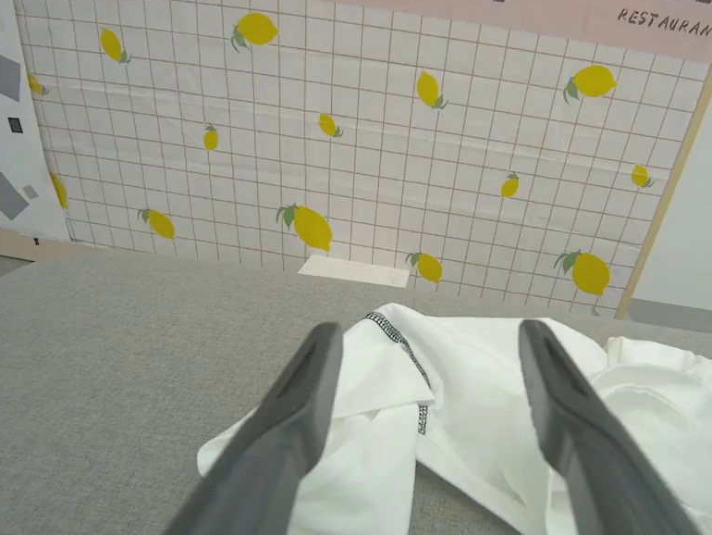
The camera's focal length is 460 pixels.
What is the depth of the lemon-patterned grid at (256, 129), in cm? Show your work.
True size ≈ 124.7 cm
Edges: (37, 100), (663, 185)
Size in pixels = √((663 − 37)² + (185 − 100)²) = 632 px
Depth = focal length × true size / size in pixels = 460 × 124.7 / 632 = 90.8 cm
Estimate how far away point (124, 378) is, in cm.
30.5
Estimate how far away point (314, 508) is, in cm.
21.1
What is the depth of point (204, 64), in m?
0.84
